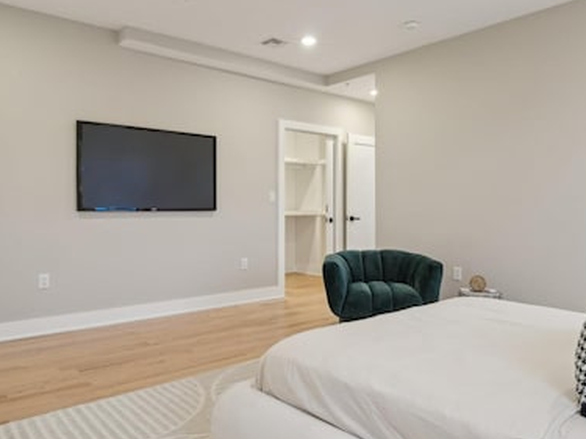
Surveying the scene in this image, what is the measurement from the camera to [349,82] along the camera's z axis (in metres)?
5.67

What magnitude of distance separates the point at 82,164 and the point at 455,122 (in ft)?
11.1

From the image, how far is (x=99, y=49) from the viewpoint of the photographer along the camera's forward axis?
4369 mm

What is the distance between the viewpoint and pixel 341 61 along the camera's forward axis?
5.29 meters

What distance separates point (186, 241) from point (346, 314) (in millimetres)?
1991

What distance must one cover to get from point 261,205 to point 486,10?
9.71 feet

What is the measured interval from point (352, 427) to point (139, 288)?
11.7 feet

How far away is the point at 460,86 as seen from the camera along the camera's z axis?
448 centimetres

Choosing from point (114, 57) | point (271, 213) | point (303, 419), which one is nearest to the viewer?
point (303, 419)

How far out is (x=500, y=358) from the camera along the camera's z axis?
5.27 feet

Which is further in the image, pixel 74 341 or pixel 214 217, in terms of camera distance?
pixel 214 217

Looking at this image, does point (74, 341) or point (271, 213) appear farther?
point (271, 213)

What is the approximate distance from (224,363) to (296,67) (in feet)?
11.5

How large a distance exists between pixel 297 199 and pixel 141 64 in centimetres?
366

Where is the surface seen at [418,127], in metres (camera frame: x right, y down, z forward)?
(1.24, -0.91, 4.83)

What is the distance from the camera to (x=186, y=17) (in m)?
4.10

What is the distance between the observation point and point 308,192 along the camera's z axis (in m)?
7.61

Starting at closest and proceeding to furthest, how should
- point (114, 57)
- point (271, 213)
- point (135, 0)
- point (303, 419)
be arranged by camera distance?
point (303, 419)
point (135, 0)
point (114, 57)
point (271, 213)

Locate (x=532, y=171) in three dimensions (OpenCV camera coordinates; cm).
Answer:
(196, -40, 398)

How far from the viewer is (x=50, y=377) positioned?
3098mm

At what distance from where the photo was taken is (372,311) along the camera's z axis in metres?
3.76

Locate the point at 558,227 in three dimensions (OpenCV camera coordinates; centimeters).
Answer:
(209, 6, 381)
